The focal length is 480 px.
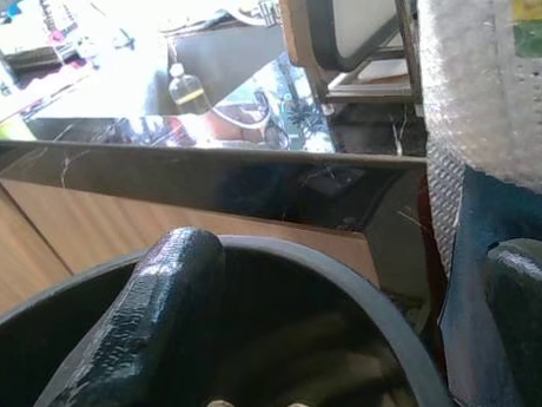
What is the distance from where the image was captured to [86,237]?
1.031 m

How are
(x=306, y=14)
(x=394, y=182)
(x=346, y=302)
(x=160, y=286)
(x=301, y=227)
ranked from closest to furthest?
(x=160, y=286)
(x=346, y=302)
(x=306, y=14)
(x=394, y=182)
(x=301, y=227)

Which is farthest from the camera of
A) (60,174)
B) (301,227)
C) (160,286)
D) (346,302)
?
(60,174)

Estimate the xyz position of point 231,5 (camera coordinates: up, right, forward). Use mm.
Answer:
(446, -87, 1084)

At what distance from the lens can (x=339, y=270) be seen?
0.195 metres

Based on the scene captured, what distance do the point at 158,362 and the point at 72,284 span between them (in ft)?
0.695

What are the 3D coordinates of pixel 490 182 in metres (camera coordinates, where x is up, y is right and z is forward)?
(0.011, 0.118, 0.246)

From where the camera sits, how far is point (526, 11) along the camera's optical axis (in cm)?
16.7

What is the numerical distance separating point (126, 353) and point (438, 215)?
0.329 meters

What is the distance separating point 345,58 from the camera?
398mm

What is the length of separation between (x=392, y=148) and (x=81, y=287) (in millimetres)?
298

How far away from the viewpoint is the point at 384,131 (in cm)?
46.7

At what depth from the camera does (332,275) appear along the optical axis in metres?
0.194

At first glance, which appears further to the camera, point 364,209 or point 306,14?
point 364,209

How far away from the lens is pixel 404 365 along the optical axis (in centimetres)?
14.2

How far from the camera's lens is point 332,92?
52.0 centimetres

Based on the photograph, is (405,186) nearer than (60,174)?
Yes

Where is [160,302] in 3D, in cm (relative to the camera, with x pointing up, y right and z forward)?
(-1.4, -1.6, 7.0)

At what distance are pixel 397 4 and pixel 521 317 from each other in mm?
360

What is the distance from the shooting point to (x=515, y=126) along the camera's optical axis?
0.201m

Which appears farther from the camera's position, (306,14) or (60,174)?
(60,174)

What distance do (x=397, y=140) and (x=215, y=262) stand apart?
38.2 cm

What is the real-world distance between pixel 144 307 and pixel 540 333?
64 mm
